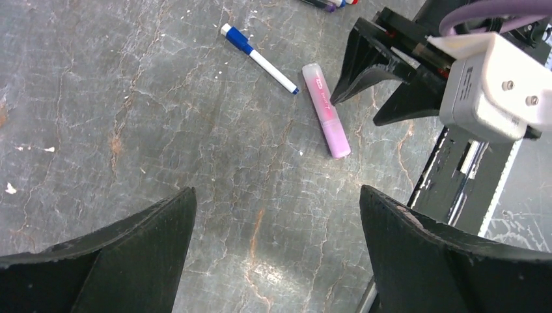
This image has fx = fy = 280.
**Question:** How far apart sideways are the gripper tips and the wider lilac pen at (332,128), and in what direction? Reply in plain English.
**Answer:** The left/right displacement of the wider lilac pen at (332,128) relative to the tool tip is 6.5 cm right.

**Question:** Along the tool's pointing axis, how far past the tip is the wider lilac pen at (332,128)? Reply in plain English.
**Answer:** The forward distance from the fingertips along the tool axis to the wider lilac pen at (332,128) is 15.7 cm.

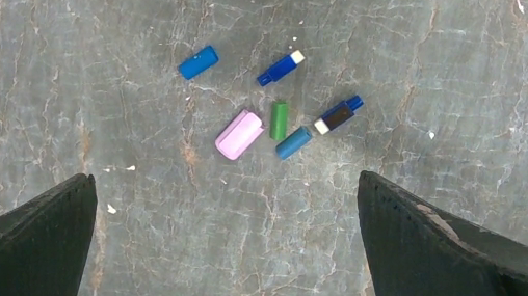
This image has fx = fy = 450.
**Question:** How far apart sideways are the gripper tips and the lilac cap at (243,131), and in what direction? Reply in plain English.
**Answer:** The left/right displacement of the lilac cap at (243,131) relative to the tool tip is 1.4 cm right.

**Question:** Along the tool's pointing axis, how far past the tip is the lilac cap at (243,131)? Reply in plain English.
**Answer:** The forward distance from the fingertips along the tool axis to the lilac cap at (243,131) is 14.8 cm.

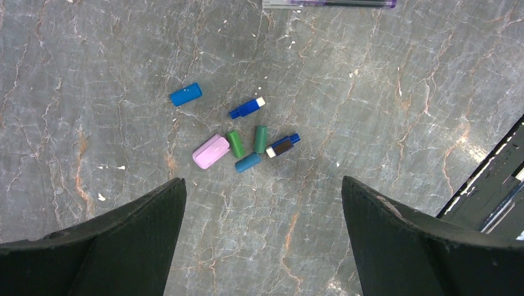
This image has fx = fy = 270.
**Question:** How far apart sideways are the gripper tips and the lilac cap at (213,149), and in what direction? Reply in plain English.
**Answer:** The left/right displacement of the lilac cap at (213,149) relative to the tool tip is 5.5 cm left.

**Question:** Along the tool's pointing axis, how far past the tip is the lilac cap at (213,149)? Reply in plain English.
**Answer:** The forward distance from the fingertips along the tool axis to the lilac cap at (213,149) is 10.7 cm.

